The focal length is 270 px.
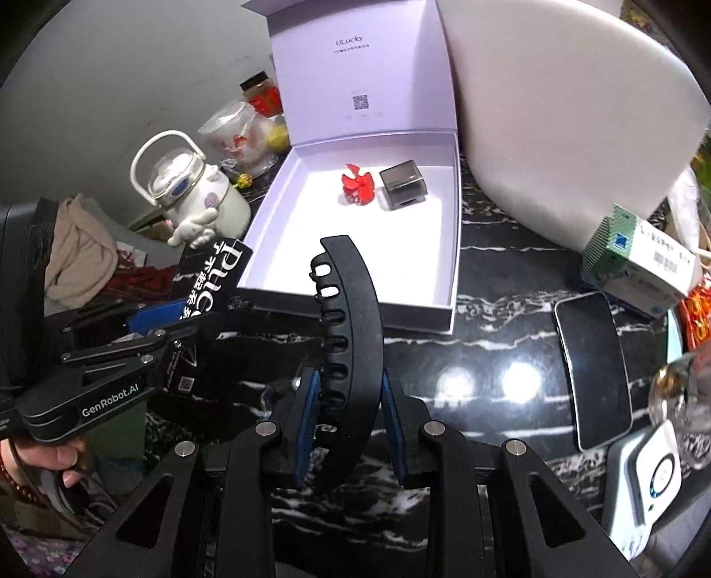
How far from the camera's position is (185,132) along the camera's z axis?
515 millimetres

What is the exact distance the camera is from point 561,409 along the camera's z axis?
0.17 meters

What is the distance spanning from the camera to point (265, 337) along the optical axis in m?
0.30

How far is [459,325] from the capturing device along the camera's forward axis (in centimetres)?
23.7

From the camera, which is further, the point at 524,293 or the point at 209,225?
the point at 209,225

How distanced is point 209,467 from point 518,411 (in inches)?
9.04

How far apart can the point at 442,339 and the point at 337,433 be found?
0.15 m

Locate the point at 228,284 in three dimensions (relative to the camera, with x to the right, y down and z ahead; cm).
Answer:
(-8.3, -1.3, 17.4)

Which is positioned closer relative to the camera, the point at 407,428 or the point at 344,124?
the point at 407,428

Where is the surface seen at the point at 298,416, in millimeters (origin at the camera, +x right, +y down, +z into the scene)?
(-18, 38, 86)

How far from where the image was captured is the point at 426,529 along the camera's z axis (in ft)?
0.56

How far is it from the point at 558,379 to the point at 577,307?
0.07 meters

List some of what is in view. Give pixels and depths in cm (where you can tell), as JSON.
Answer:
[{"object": "green-white carton", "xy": [640, 258]}, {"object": "cap", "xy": [402, 183], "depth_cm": 27.5}, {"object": "phone", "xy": [593, 369]}, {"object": "black curved hair clip", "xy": [351, 320], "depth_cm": 12.1}, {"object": "gift box", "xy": [453, 249]}, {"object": "red clip", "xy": [358, 183], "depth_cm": 30.6}]

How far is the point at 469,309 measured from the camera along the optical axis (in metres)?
0.24

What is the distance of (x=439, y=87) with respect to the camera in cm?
22.6

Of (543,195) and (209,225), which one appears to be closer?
(543,195)

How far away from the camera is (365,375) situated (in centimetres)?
11.4

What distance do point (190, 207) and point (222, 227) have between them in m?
0.06
